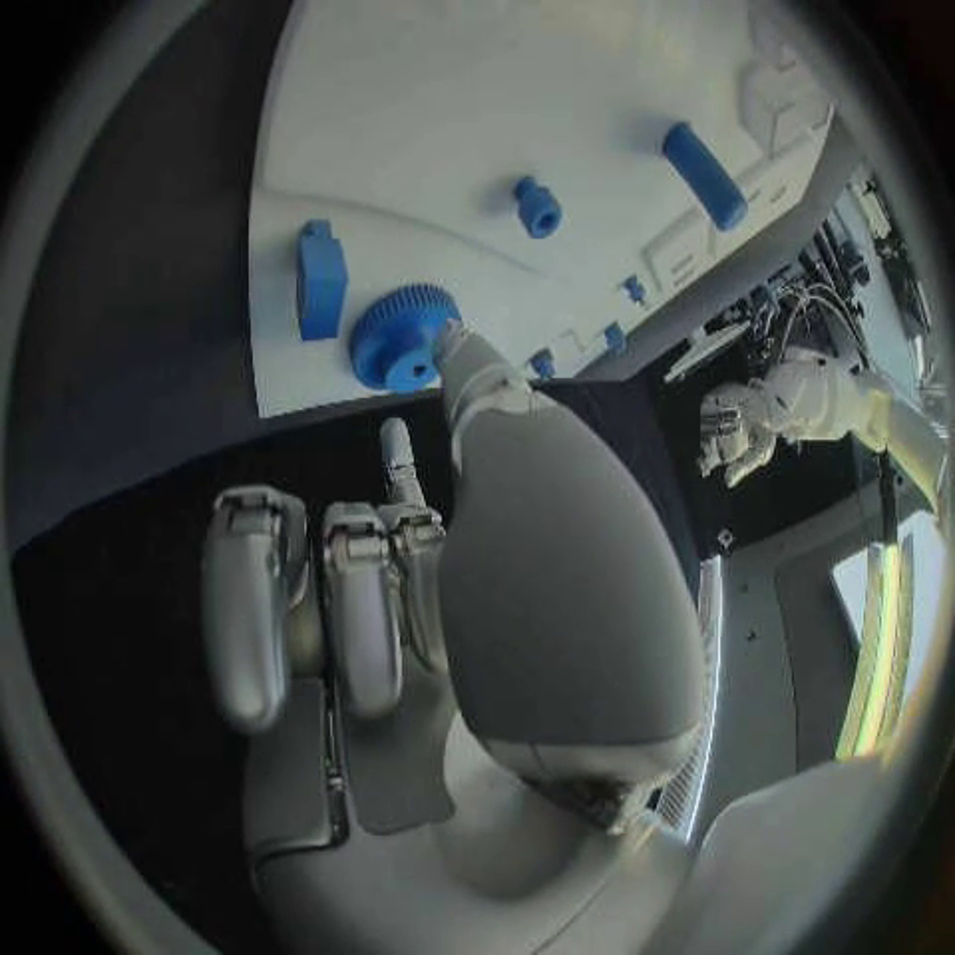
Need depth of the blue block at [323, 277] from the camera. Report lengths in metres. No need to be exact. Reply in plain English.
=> The blue block at [323, 277] is at a depth of 0.06 metres.
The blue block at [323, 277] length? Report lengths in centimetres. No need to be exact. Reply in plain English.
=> Measured along its longest side, the blue block at [323, 277] is about 3 centimetres.
